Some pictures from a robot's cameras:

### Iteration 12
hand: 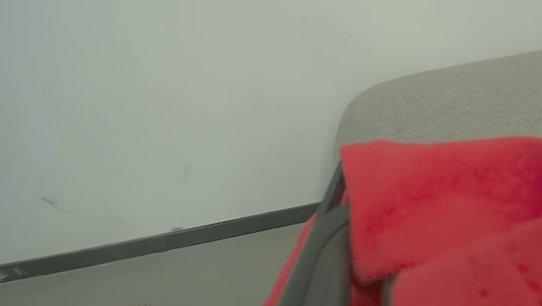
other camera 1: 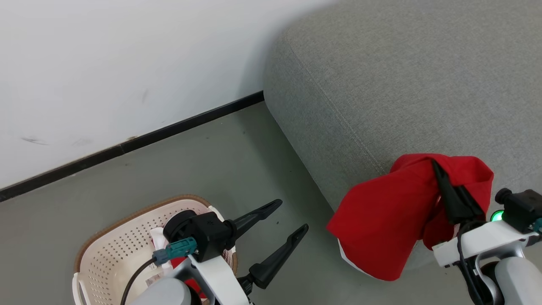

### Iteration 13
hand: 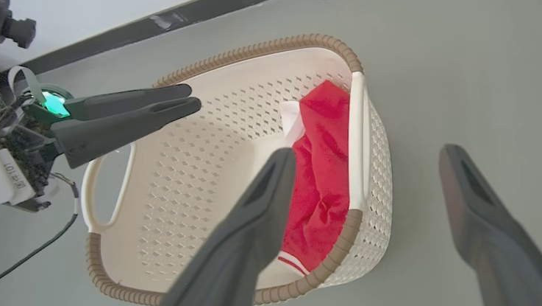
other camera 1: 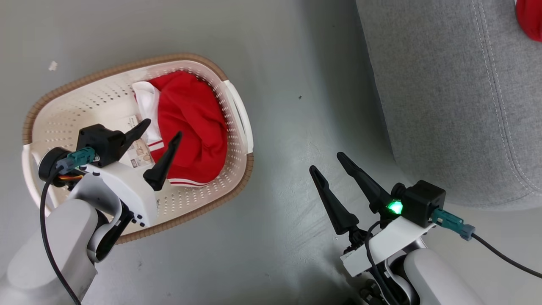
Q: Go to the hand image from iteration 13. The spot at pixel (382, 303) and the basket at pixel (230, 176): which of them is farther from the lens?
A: the basket at pixel (230, 176)
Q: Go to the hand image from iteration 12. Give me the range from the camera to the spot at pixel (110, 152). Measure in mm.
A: ~689 millimetres
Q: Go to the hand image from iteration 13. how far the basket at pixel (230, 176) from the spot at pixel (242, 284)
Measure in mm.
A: ~447 millimetres
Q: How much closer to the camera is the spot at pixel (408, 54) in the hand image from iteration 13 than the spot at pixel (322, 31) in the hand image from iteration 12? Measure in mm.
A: 114 millimetres
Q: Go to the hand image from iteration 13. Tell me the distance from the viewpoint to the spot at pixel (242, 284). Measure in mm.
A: ~74 millimetres
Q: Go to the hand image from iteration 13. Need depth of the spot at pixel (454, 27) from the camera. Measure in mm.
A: ~413 millimetres
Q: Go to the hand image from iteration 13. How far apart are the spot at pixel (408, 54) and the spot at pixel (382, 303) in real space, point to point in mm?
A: ~298 millimetres
